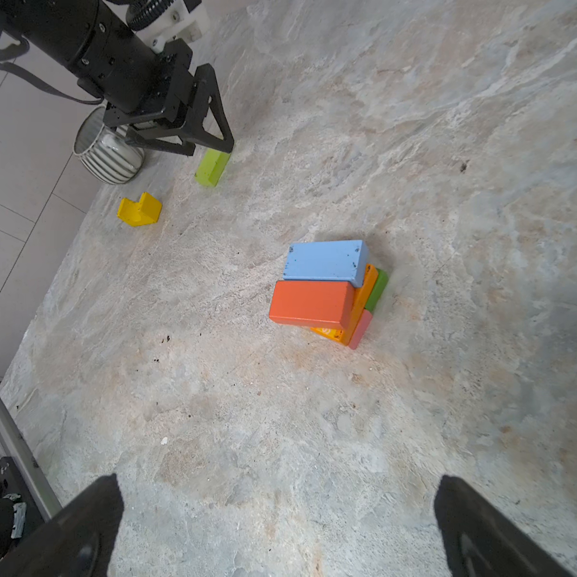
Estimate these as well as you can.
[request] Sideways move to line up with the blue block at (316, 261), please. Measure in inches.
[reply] right by 1.3 in
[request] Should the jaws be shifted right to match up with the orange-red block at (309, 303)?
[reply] yes
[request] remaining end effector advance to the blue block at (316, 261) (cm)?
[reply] 17.1 cm
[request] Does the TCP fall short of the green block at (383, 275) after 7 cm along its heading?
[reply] yes
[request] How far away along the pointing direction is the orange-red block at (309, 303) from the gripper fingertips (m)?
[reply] 0.150 m
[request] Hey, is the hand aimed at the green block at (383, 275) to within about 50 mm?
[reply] no
